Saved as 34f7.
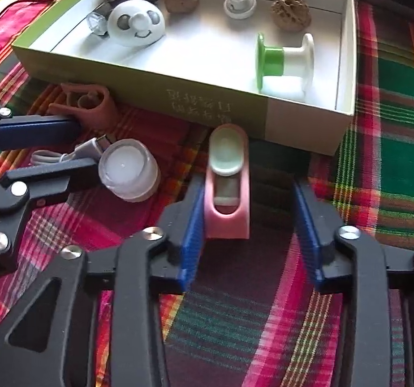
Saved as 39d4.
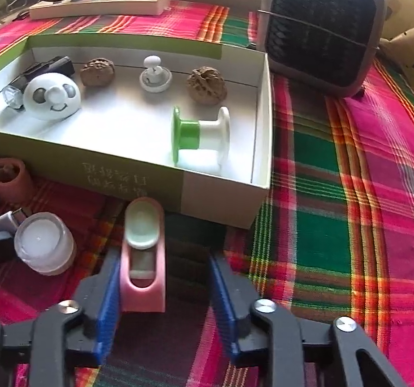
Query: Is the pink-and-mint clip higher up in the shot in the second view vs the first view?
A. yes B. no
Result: B.
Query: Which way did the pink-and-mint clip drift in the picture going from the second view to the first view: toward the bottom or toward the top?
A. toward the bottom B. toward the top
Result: B.
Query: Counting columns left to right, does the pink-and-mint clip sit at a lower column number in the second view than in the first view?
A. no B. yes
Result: B.
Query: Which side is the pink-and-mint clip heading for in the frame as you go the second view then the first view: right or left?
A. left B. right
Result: B.
